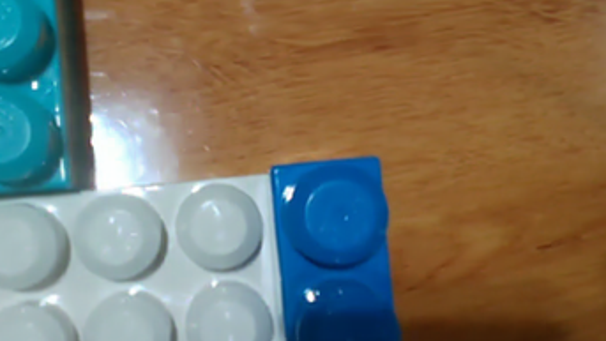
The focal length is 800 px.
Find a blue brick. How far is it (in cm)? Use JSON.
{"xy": [331, 202], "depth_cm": 20.7}
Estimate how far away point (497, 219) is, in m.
0.282
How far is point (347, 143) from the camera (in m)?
0.283
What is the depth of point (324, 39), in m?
0.285
